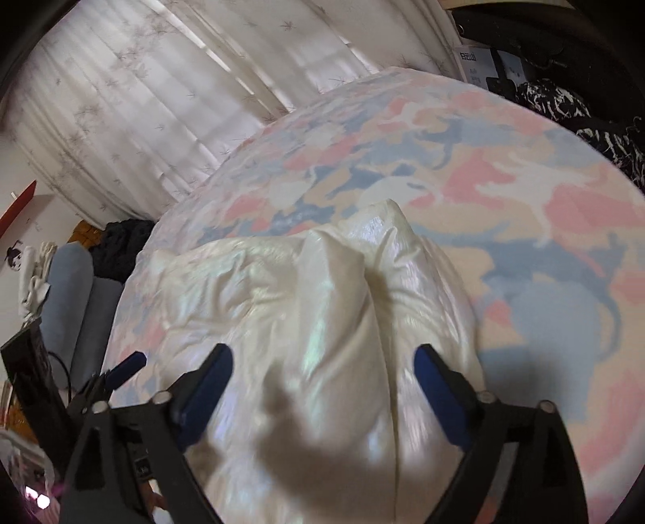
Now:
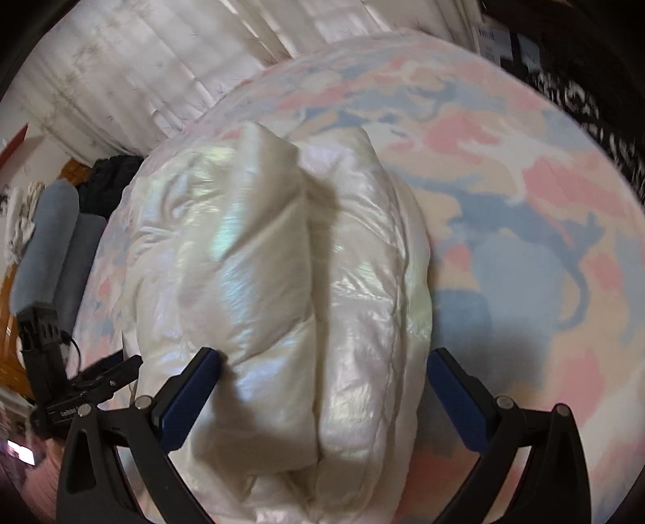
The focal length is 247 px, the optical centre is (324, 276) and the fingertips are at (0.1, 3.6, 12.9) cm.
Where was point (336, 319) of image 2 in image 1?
[402, 411]
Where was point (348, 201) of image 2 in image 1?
[399, 294]
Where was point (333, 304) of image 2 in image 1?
[398, 398]
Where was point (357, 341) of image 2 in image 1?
[422, 430]
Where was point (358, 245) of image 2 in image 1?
[415, 339]
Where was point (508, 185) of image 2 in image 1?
[534, 226]
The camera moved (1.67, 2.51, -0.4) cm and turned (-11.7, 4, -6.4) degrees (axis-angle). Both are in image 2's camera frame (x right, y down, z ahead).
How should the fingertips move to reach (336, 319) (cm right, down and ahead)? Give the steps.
Same point in image 1: (402, 411)
Lens distortion: too large to triangulate
Depth by eye ≈ 12.0 cm
Right of the camera = (x - centre x) × depth / focal length = (336 - 324) × 12.0 / 247 = 0.6 cm
Down from the camera = (y - centre y) × depth / focal length = (319 - 276) × 12.0 / 247 = 2.1 cm
From the fingertips = (right, down, depth) - fingertips = (0.6, 2.1, 12.0) - (0.1, 3.6, 12.9) = (0.5, -1.5, -0.9) cm
Would closing now pinch that exact spot? maybe
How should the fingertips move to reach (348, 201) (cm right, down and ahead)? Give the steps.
Same point in image 1: (399, 294)
Lens distortion: too large to triangulate
Depth by eye ≈ 14.3 cm
Right of the camera ≈ 1.5 cm
Down from the camera ≈ -4.5 cm
From the fingertips = (right, down, depth) - fingertips = (1.5, -4.5, 14.3) - (0.1, 3.6, 12.9) = (1.4, -8.1, 1.4) cm
Would closing now pinch that exact spot? no
